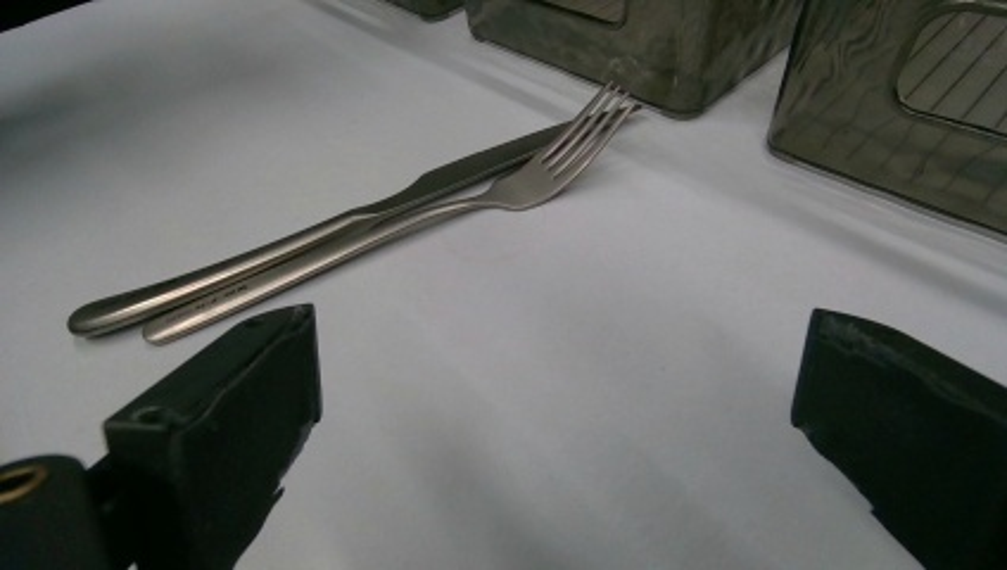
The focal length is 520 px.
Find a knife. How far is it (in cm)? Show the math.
Pixel: (124, 309)
Endpoints: (69, 330), (547, 144)
Apparent size = sqrt((547 - 69)^2 + (330 - 144)^2) = 513 px
True size ≈ 19.0 cm
Depth = focal length * true size / apparent size = 520 * 19.0 / 513 = 19.3 cm
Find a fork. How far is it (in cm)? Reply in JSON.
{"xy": [533, 184], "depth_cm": 19.8}
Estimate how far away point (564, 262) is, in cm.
17.6
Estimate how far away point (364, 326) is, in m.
0.173
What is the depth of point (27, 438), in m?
0.165
